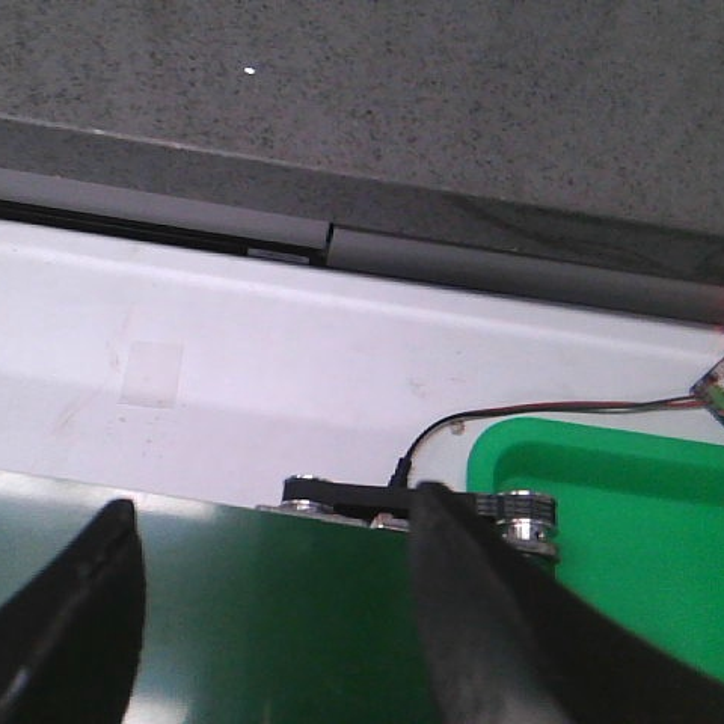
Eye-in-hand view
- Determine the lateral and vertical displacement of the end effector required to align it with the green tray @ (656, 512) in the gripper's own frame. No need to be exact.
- 20 centimeters to the right, then 15 centimeters down
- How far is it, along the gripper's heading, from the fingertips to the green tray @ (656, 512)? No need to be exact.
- 24 centimeters
